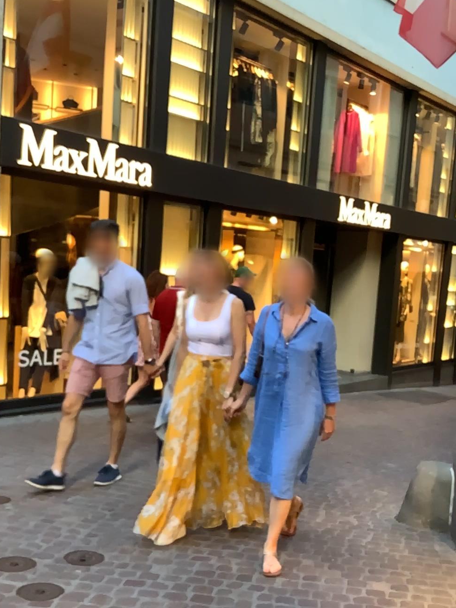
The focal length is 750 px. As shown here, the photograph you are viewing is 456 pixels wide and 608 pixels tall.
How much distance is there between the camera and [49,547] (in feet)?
12.6

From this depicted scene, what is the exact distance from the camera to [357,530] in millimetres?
4340

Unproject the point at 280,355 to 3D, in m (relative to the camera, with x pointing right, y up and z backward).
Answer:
(0.27, -0.27, -3.86)

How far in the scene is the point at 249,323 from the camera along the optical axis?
163 inches

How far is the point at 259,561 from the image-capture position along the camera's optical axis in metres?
3.70

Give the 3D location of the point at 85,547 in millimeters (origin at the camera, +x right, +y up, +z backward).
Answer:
(-740, -1262, -3858)

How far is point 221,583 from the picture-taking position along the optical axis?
3.45 meters

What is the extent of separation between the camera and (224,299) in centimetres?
420

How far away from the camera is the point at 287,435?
388 cm

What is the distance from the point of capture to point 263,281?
4.18 metres

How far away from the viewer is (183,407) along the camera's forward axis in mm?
4166
